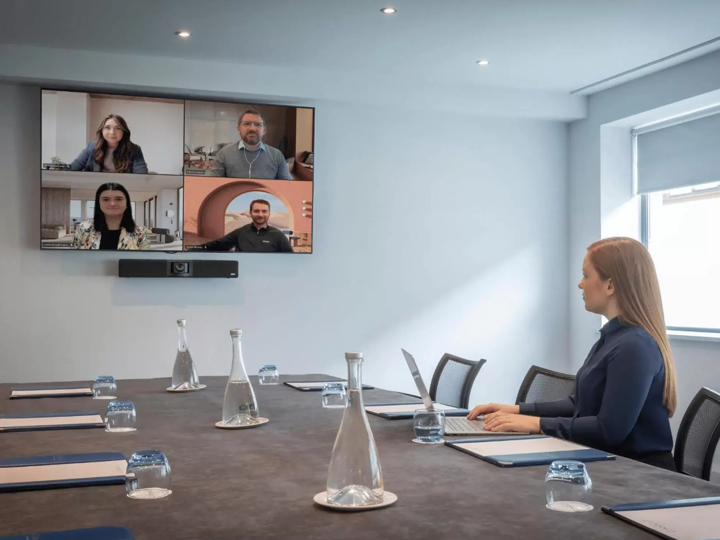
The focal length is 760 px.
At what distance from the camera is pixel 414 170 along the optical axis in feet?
19.9

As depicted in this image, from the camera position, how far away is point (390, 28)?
4.58 m

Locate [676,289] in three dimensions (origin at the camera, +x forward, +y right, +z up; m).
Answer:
(5.74, 2.40, -0.15)

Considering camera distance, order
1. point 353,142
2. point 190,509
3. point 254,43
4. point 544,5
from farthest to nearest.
point 353,142 → point 254,43 → point 544,5 → point 190,509

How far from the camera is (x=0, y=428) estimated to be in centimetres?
222

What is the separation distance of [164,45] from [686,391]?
429 centimetres

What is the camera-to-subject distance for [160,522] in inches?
52.2

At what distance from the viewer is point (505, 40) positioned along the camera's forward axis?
479 cm

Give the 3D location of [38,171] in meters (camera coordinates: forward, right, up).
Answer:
(5.17, -2.20, 0.67)

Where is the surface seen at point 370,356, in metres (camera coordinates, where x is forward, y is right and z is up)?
(5.87, 0.08, -0.67)

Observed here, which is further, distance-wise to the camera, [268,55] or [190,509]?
[268,55]

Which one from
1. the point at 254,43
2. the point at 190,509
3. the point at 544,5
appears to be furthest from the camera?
the point at 254,43

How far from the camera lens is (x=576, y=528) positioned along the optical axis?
1304 mm

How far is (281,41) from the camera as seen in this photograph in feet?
16.0

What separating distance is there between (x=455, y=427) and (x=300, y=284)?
3549 millimetres

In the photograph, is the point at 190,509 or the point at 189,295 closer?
the point at 190,509

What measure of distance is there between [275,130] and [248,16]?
1219 millimetres

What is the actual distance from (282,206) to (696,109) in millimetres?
3055

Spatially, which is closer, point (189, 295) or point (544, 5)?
point (544, 5)

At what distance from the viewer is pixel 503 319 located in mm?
6281

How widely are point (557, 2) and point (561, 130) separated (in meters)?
2.48

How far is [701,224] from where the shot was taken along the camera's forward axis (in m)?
5.52

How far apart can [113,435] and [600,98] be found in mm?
5059
